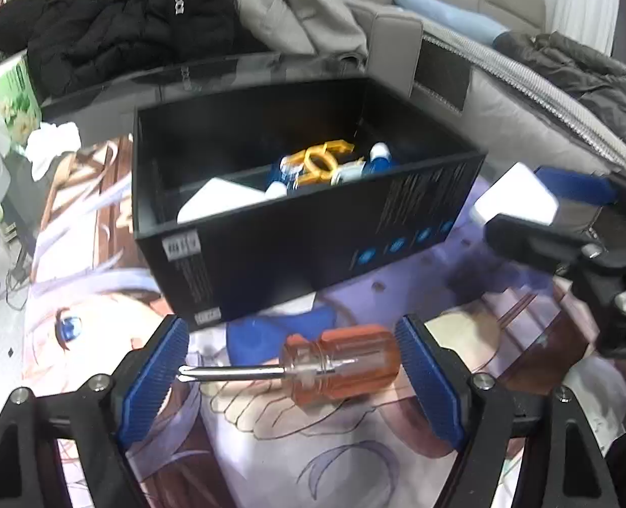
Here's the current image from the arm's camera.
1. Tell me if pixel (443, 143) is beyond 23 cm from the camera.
no
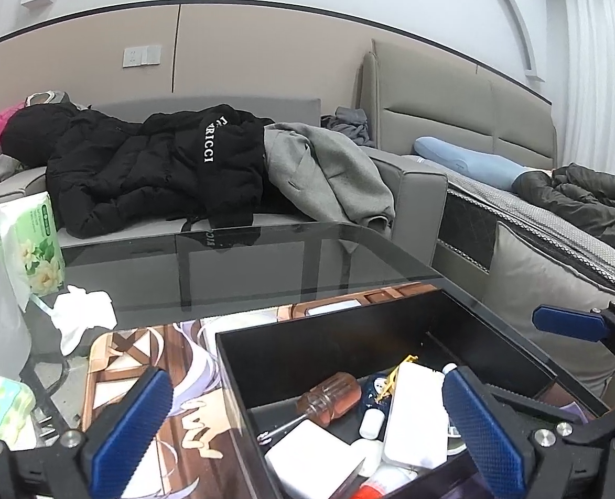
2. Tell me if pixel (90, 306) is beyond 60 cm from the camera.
no
